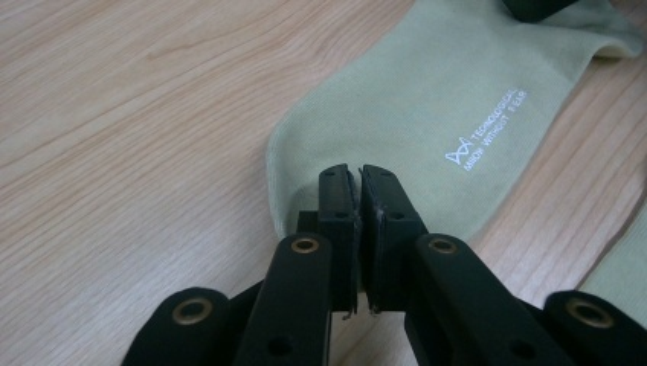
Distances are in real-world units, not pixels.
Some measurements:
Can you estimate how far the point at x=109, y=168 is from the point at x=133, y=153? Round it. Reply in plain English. Taking depth into account, the point at x=133, y=153 and the point at x=109, y=168 are 1 cm apart.
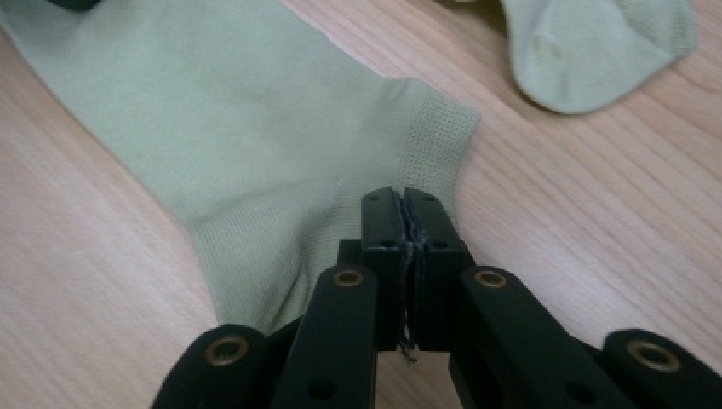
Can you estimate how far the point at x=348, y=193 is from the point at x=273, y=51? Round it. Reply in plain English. Taking depth into account, the point at x=273, y=51 and the point at x=348, y=193 are 6 cm apart.
